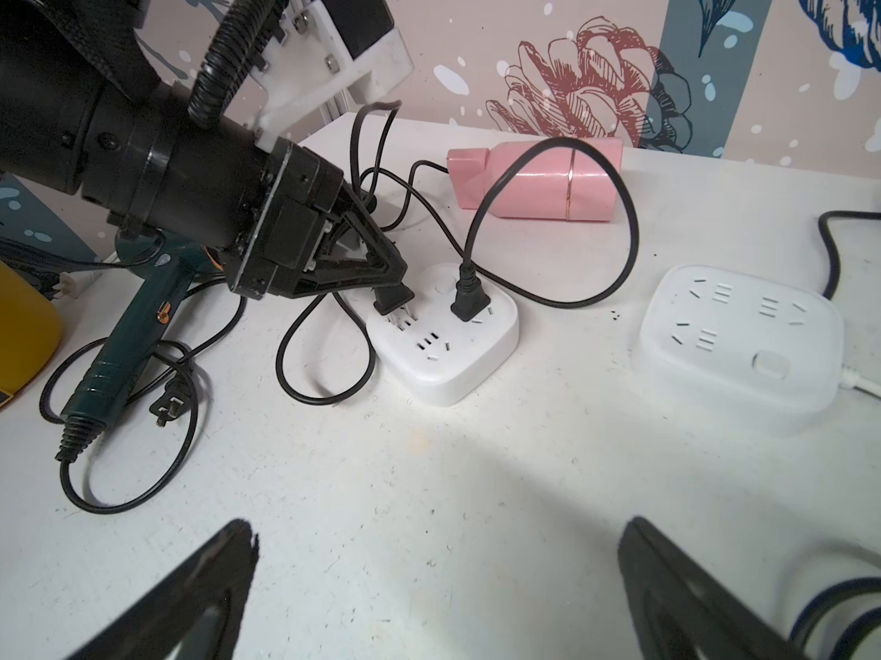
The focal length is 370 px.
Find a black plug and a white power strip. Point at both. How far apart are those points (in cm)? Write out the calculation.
Black plug: pixel (471, 298), depth ≈ 26.1 cm
White power strip: pixel (442, 353), depth ≈ 25.4 cm
Offset in the image plane ≈ 4.1 cm
Depth offset = 26.1 − 25.4 = 0.7 cm
Total distance = √(offset in the image plane² + depth offset²) = √(4.1² + 0.7²) = 4.2 cm
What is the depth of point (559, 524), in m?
0.204
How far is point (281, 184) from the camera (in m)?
0.152
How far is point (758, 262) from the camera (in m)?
0.294
